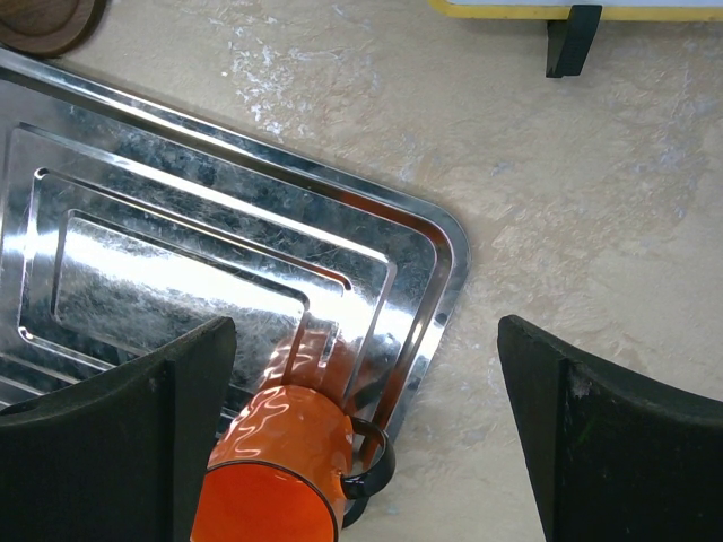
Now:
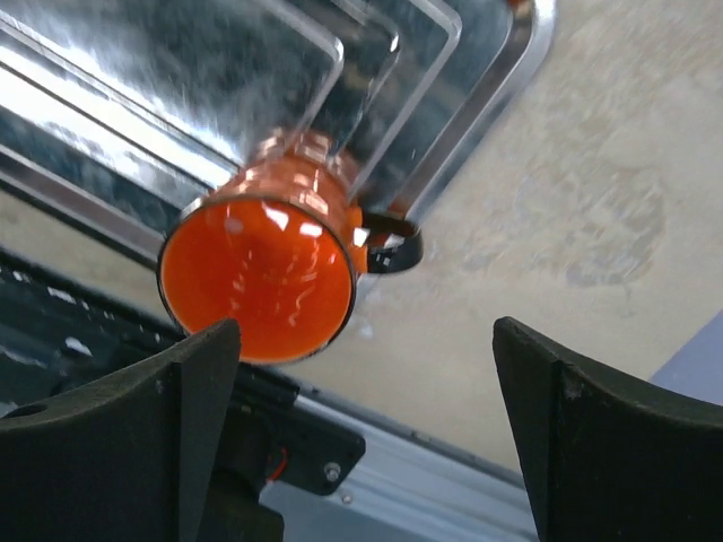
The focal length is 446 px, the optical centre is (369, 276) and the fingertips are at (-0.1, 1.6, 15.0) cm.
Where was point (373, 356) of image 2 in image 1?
[404, 530]
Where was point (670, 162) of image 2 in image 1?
[628, 318]
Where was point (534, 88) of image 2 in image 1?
[474, 289]
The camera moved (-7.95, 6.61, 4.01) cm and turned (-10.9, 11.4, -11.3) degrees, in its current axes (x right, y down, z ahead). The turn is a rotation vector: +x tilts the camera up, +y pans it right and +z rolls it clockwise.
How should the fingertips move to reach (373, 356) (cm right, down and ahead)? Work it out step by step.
Same point in image 1: (404, 530)
Lens distortion: small
Without the rotation = (404, 530) rotated by (10.9, -11.4, 11.3) degrees = (277, 424)
Shift in x = 277 - 373 = -96 px
Pixels from centre = 277 - 369 = -92 px
Depth = (focal length · move right - pixels from centre · move ahead) / shift = (446 · (-7.95) - (-92) · 4.01) / (-96) = (-3545.7 - (-368.92)) / (-96) = -3176.78 / (-96) = 33.1 cm
Right of the camera = (x - centre x) · depth / focal length = (373 - 369) · 33.1 / 446 = 0.3 cm
Down from the camera = (y - centre y) · depth / focal length = (356 - 276) · 33.1 / 446 = 5.9 cm
From the fingertips = (right, down, depth) - fingertips = (0.3, 5.9, 33.1) - (-0.1, 1.6, 15.0) = (0.4, 4.3, 18.1) cm
Between the fingers? no
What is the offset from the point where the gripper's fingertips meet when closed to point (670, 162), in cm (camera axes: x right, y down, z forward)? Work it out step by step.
Same point in image 1: (628, 318)
Lens distortion: small
Without the rotation = (628, 318) rotated by (10.9, -11.4, 11.3) degrees = (515, 270)
Shift in x = 515 - 670 = -155 px
Pixels from centre = 515 - 369 = 146 px
Depth = (focal length · move right - pixels from centre · move ahead) / shift = (446 · (-7.95) - 146 · 4.01) / (-155) = (-3545.7 - 585.46) / (-155) = -4131.16 / (-155) = 26.7 cm
Right of the camera ≈ 18.4 cm
Down from the camera ≈ -7.0 cm
From the fingertips = (right, down, depth) - fingertips = (18.4, -7.0, 26.7) - (-0.1, 1.6, 15.0) = (18.5, -8.6, 11.7) cm
Between the fingers? no
